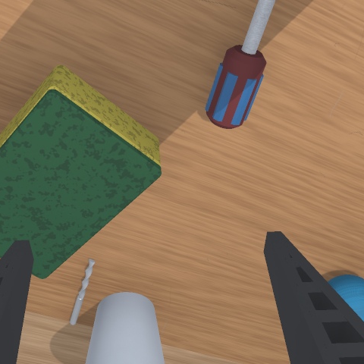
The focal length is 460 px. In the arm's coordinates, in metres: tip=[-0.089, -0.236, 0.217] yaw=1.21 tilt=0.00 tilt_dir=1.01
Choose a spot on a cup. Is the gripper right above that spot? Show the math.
Cup: pixel (125, 331)
Spot straight below the gripper: (141, 63)
Offset right in the image ≈ -0.017 m
Offset up in the image ≈ -0.181 m
Image right, in the arm's axes = (cos(yaw), sin(yaw)) = (cos(1.21), sin(1.21)) = (0.353, 0.936)
Image up, in the arm's axes = (-sin(yaw), cos(yaw)) = (-0.936, 0.353)
Move = offset right × image right + offset up × image up = -0.017 × (0.353, 0.936) + (-0.181) × (-0.936, 0.353) = (0.163, -0.080) m
Goal = tip + move = (-0.089, -0.236) + (0.163, -0.080) = (0.074, -0.316) m
Distance to move = √(0.163² + (-0.080)²) = 0.182 m
Lined up (within 0.02 m)? 0.182 ≥ 0.02, so no
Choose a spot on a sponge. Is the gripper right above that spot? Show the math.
Sponge: pixel (54, 174)
Spot straight below the gripper: (141, 63)
Offset right in the image ≈ -0.047 m
Offset up in the image ≈ -0.045 m
Image right, in the arm's axes = (cos(yaw), sin(yaw)) = (cos(1.21), sin(1.21)) = (0.353, 0.936)
Image up, in the arm's axes = (-sin(yaw), cos(yaw)) = (-0.936, 0.353)
Move = offset right × image right + offset up × image up = -0.047 × (0.353, 0.936) + (-0.045) × (-0.936, 0.353) = (0.026, -0.060) m
Goal = tip + move = (-0.089, -0.236) + (0.026, -0.060) = (-0.063, -0.296) m
Distance to move = √(0.026² + (-0.060)²) = 0.065 m
Lined up (within 0.02 m)? 0.065 ≥ 0.02, so no
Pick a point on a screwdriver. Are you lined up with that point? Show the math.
Screwdriver: pixel (239, 75)
Spot straight below the gripper: (141, 63)
Offset right in the image ≈ 0.049 m
Offset up in the image ≈ 0.001 m
Image right, in the arm's axes = (cos(yaw), sin(yaw)) = (cos(1.21), sin(1.21)) = (0.353, 0.936)
Image up, in the arm's axes = (-sin(yaw), cos(yaw)) = (-0.936, 0.353)
Move = offset right × image right + offset up × image up = 0.049 × (0.353, 0.936) + 0.001 × (-0.936, 0.353) = (0.016, 0.046) m
Goal = tip + move = (-0.089, -0.236) + (0.016, 0.046) = (-0.073, -0.190) m
Distance to move = √(0.016² + 0.046²) = 0.049 m
Lined up (within 0.02 m)? 0.049 ≥ 0.02, so no
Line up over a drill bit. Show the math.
Drill bit: pixel (82, 293)
Spot straight below the gripper: (141, 63)
Offset right in the image ≈ -0.051 m
Offset up in the image ≈ -0.181 m
Image right, in the arm's axes = (cos(yaw), sin(yaw)) = (cos(1.21), sin(1.21)) = (0.353, 0.936)
Image up, in the arm's axes = (-sin(yaw), cos(yaw)) = (-0.936, 0.353)
Move = offset right × image right + offset up × image up = -0.051 × (0.353, 0.936) + (-0.181) × (-0.936, 0.353) = (0.151, -0.112) m
Goal = tip + move = (-0.089, -0.236) + (0.151, -0.112) = (0.062, -0.348) m
Distance to move = √(0.151² + (-0.112)²) = 0.188 m
Lined up before the move (within 0.02 m)? 0.188 ≥ 0.02, so no
